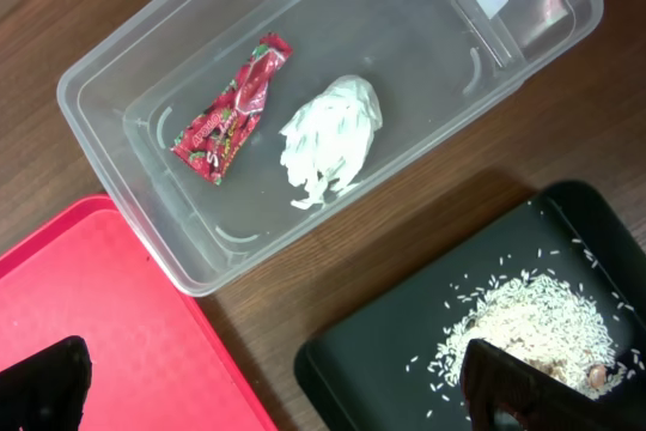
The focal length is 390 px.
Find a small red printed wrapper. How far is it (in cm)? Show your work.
Location: (211, 141)
Edge pixels: (193, 168), (276, 35)
Apparent span = sqrt((276 - 193)**2 + (168 - 35)**2) = 157 px
Actual span ~ 13.6 cm
Distance = focal length * actual span / apparent span = 390 * 13.6 / 157 = 33.8 cm
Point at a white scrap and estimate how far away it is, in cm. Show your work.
Location: (330, 129)
Edge pixels: (288, 176), (379, 105)
Apparent span = sqrt((379 - 288)**2 + (176 - 105)**2) = 115 px
Actual span ~ 9.4 cm
Distance = focal length * actual span / apparent span = 390 * 9.4 / 115 = 31.9 cm
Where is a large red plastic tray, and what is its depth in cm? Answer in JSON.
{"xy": [78, 283], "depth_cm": 37.4}
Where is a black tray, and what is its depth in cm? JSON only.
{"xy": [367, 395], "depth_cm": 34.0}
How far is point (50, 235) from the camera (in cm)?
37.3
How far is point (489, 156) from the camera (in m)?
0.333
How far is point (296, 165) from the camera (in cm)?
33.5
